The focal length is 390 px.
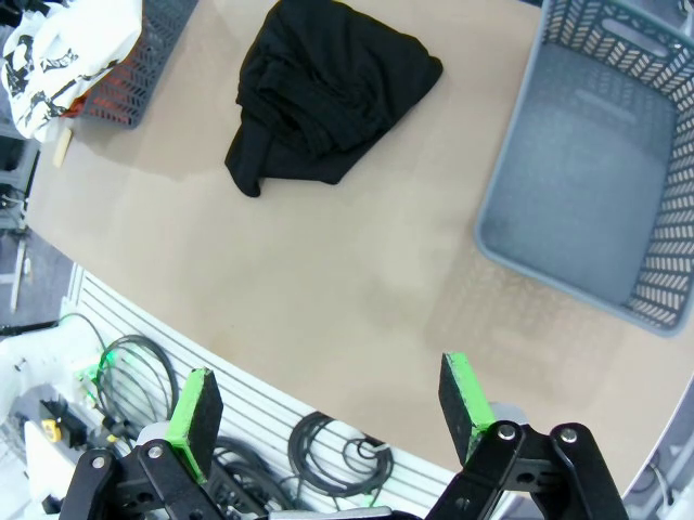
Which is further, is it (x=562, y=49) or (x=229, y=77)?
(x=229, y=77)

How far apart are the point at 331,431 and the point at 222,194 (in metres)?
0.415

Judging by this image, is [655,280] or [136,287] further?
[136,287]

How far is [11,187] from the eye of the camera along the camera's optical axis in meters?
1.696

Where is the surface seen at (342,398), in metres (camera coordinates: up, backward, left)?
(-0.161, -0.477, 0.008)

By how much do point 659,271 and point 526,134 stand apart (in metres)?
0.215

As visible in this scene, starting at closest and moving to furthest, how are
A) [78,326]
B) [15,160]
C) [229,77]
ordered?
[229,77] < [78,326] < [15,160]

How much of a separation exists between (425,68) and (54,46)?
0.474 metres

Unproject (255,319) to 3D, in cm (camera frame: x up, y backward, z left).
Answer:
(-6.5, -50.4, 12.1)

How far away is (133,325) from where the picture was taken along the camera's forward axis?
2.424 ft

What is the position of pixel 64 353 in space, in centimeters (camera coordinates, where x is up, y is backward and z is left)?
(-17.8, -67.0, 59.7)

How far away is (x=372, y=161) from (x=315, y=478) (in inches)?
21.10

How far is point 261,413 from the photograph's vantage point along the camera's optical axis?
67.1 cm

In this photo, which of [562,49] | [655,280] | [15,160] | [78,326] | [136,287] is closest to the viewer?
[655,280]

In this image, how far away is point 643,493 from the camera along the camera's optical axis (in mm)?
1093

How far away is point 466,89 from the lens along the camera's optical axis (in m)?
0.424

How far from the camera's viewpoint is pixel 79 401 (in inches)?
28.13

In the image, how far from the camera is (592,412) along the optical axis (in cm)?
39.7

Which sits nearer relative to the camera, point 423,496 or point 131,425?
point 423,496

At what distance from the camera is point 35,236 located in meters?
1.855

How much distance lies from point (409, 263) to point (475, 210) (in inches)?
3.82

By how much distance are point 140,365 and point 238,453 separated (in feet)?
0.911

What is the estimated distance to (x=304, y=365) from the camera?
1.602 ft
